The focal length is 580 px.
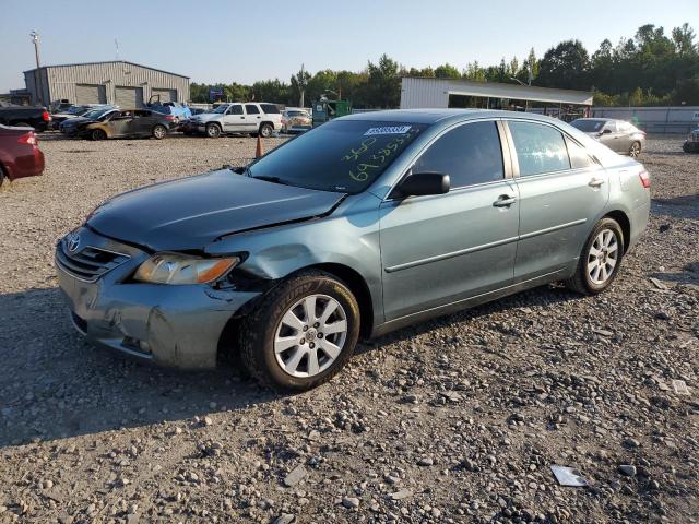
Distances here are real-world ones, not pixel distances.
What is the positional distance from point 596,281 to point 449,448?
2.99 meters

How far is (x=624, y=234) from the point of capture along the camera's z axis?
18.1ft

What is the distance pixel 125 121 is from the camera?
24.9 m

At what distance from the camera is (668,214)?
377 inches

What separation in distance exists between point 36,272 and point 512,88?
45284mm

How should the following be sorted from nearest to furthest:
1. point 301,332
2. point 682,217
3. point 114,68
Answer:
point 301,332 < point 682,217 < point 114,68

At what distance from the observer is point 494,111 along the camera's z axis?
15.3 ft

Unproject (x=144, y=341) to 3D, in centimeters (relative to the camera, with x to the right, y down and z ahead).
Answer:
(-112, 43, 315)

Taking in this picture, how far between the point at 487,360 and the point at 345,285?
1.23 m

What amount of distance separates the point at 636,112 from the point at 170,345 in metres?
58.6

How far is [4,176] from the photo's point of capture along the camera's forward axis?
10414mm

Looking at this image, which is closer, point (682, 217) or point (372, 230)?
point (372, 230)

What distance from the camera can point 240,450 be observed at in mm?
2934

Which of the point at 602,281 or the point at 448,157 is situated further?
the point at 602,281

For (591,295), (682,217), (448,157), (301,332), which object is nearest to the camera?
(301,332)

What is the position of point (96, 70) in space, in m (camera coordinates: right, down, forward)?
(-24.74, -18.75, 56.41)

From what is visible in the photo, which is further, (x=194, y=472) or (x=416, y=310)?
(x=416, y=310)

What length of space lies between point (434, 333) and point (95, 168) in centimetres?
1245

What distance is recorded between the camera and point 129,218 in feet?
11.4

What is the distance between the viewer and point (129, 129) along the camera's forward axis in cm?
2516

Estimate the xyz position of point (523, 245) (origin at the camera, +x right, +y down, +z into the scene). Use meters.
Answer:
(1.34, -0.13, 4.43)

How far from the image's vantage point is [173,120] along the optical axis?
88.4ft

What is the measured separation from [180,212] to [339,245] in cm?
97
